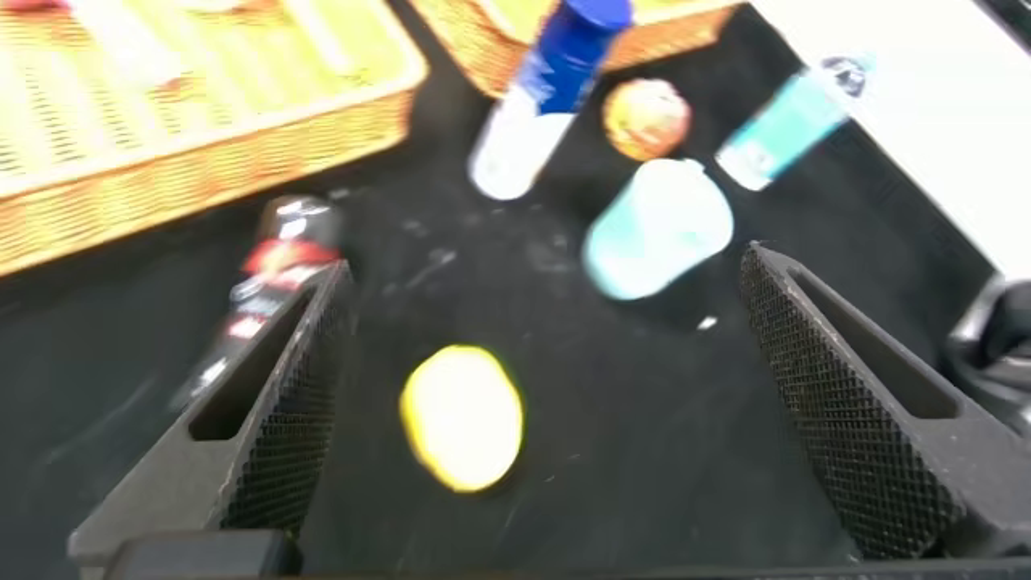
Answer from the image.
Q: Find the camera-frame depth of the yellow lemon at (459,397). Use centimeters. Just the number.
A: 28.8
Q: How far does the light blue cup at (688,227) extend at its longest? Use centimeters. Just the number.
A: 11.5
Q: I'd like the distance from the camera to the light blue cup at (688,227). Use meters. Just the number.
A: 0.395
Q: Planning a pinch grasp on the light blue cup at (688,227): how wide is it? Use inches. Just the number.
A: 2.8
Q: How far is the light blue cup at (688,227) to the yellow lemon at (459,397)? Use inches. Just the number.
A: 8.8
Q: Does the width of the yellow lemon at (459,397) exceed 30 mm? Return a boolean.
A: True
